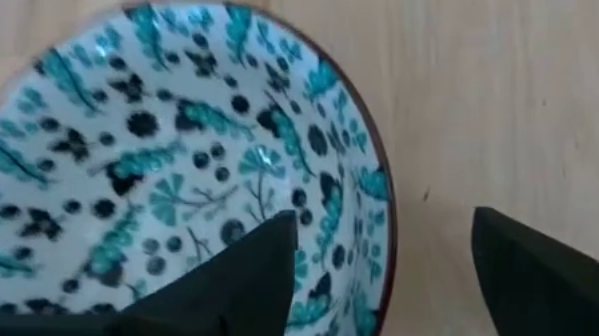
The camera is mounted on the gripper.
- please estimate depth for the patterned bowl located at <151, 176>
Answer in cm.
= 15.1
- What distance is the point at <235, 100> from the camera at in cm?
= 13.7
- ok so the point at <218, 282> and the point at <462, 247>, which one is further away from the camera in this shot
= point at <462, 247>
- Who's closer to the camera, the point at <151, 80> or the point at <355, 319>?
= point at <355, 319>
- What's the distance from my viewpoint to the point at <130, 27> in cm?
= 12.0
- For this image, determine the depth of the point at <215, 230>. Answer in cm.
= 14.8
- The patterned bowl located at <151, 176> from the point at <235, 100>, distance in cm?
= 4.1
